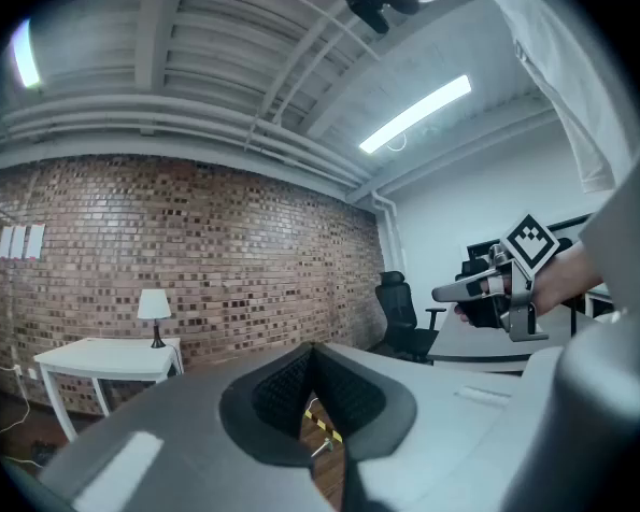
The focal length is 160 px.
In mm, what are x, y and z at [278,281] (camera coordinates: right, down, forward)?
(-411, 248, 1546)

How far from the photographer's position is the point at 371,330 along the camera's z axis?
230.7 cm

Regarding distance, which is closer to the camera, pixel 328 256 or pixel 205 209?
pixel 205 209

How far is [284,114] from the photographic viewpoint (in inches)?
59.72

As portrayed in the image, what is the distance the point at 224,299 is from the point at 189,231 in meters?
0.643

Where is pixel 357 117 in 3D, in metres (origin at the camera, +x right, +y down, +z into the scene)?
(0.477, -1.689, 1.641)

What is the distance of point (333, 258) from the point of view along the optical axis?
6.952ft

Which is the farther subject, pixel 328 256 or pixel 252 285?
pixel 328 256

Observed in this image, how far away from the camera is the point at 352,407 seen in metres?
0.062

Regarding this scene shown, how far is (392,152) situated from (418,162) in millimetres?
702

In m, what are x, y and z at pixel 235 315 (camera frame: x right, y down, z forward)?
(-0.713, 0.502, 1.211)

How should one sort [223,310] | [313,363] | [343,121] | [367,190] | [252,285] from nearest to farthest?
[313,363] → [223,310] → [252,285] → [343,121] → [367,190]

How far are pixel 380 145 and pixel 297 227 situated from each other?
4.140ft

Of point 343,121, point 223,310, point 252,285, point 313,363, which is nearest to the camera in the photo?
point 313,363

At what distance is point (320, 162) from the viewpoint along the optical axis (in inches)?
71.99

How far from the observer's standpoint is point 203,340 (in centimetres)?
100.2

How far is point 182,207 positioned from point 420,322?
334.6cm

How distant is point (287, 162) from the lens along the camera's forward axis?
1.941m

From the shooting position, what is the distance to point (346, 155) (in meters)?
2.267

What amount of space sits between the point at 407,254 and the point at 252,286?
7.739 feet

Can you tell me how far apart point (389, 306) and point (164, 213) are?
92.57 inches

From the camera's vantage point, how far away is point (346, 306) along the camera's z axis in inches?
81.91

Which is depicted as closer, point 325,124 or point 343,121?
point 325,124
